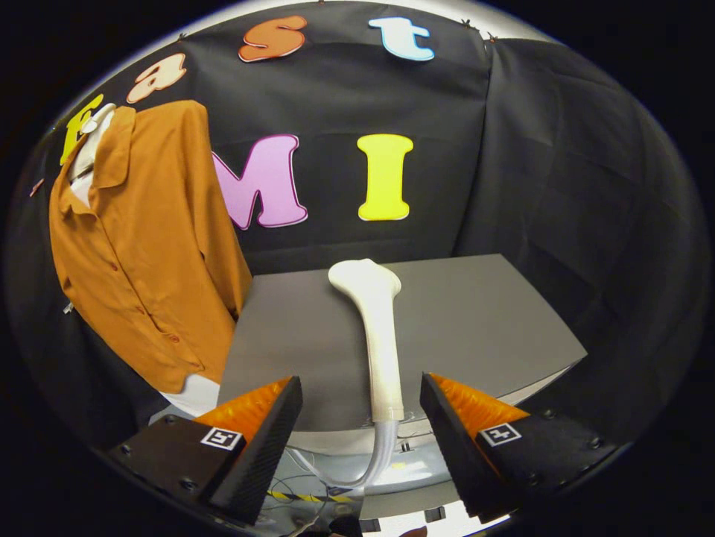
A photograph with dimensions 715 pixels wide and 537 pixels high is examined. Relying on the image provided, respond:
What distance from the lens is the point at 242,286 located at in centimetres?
38.2

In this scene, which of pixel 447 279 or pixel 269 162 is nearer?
pixel 447 279

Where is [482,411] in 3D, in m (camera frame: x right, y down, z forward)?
(0.060, 0.078, 0.086)

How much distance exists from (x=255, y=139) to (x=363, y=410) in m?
0.720

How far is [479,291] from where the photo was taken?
1.278 ft

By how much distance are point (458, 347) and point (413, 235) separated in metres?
0.578

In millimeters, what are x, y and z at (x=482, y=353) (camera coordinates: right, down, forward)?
(171, 131, 283)

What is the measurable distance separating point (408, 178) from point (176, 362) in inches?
31.72

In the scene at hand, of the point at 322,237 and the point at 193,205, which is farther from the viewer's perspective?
the point at 322,237

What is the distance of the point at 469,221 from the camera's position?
79.5 cm

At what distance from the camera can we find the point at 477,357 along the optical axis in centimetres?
27.9

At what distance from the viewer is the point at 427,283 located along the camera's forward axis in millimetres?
420

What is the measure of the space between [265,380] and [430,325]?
0.244 m

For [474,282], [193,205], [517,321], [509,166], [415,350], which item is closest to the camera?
[193,205]

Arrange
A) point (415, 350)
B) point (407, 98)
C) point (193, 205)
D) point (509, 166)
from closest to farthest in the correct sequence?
point (193, 205) → point (415, 350) → point (407, 98) → point (509, 166)

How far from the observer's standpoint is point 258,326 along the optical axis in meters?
0.344

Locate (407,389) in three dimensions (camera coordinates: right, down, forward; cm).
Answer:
(5.9, 16.3, 25.0)

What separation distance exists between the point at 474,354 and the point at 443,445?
0.773 ft

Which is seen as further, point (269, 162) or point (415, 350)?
point (269, 162)

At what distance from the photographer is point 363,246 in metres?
0.807

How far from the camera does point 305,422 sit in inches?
8.49

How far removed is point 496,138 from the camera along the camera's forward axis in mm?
578

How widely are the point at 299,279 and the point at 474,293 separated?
317mm
